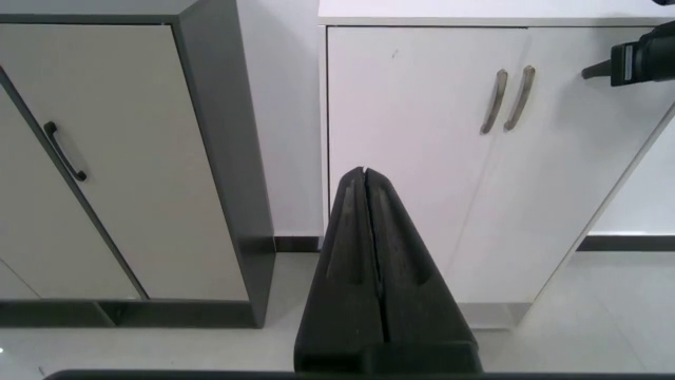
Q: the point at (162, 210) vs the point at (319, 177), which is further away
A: The point at (319, 177)
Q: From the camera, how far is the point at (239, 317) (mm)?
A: About 882 mm
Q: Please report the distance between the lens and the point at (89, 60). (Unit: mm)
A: About 440 mm
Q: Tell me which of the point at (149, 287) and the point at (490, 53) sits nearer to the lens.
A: The point at (490, 53)
